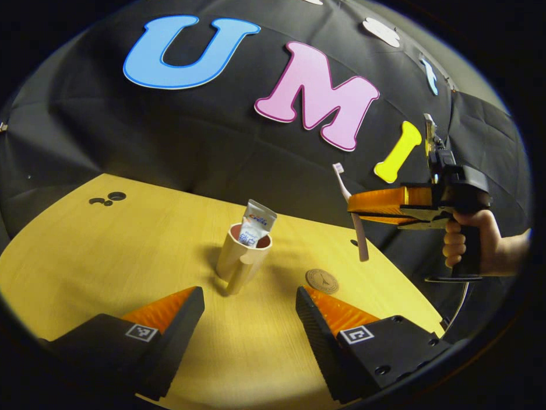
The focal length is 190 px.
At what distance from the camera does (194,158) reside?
468 mm

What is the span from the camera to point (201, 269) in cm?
30.1

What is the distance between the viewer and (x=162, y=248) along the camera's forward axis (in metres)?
0.299

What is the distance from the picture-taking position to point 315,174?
1.913 feet

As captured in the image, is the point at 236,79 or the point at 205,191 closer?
the point at 236,79

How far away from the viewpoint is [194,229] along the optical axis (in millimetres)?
398

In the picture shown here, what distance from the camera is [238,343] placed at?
18.9 centimetres

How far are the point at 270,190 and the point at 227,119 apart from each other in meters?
0.280

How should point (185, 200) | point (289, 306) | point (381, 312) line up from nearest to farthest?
1. point (289, 306)
2. point (381, 312)
3. point (185, 200)

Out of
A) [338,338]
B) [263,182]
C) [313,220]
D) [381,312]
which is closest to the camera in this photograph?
[338,338]

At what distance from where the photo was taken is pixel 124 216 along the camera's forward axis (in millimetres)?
318

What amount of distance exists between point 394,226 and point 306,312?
0.996m

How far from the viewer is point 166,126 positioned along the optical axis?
384mm

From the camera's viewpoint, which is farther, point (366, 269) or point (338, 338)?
point (366, 269)

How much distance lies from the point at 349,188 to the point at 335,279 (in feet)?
1.267

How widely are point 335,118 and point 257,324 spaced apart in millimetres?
589

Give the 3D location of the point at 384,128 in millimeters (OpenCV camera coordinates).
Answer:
(406, -309, 527)

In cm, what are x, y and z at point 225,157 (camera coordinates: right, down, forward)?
(-12.7, -15.0, 48.7)

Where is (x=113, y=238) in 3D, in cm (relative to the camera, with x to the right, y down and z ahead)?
(-29.7, 7.0, 25.1)

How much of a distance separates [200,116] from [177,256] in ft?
1.230

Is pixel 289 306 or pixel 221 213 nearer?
pixel 289 306

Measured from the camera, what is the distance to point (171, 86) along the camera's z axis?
0.313 meters

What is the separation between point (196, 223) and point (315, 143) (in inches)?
16.28
